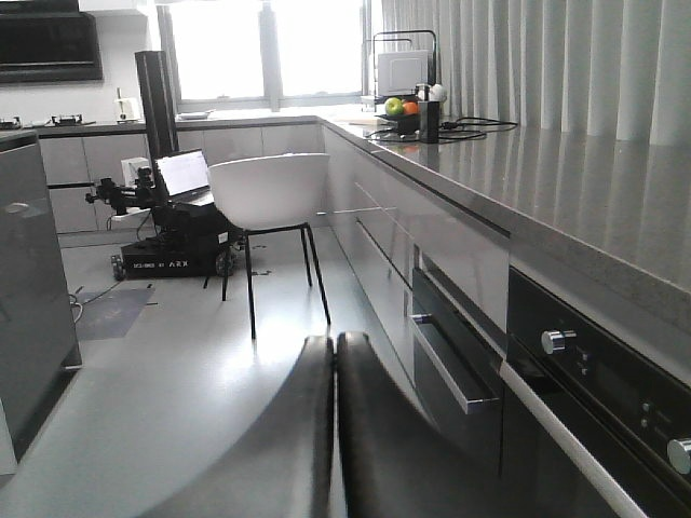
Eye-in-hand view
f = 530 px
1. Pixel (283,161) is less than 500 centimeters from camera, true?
yes
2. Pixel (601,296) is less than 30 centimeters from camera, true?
no
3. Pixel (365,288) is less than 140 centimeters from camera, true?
no
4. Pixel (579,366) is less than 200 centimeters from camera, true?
yes
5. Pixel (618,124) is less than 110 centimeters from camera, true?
no
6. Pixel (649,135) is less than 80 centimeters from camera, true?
no
